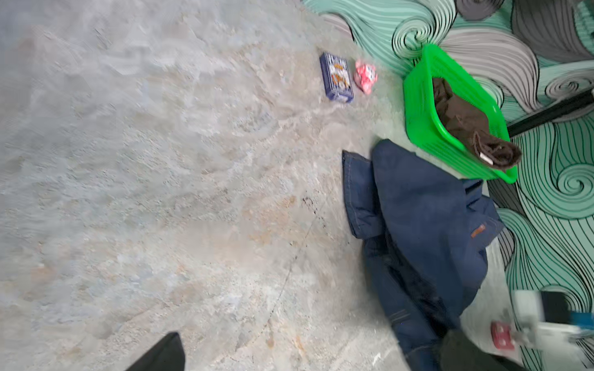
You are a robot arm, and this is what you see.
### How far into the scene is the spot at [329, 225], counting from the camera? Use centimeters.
~45.0 centimeters.

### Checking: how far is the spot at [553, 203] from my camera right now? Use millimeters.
~727 millimeters.

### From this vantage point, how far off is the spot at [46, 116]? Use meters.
~0.300 meters.

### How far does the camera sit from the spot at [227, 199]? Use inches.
~14.7 inches.

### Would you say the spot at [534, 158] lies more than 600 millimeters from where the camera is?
Yes.

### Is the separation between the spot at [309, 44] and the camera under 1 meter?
Yes.

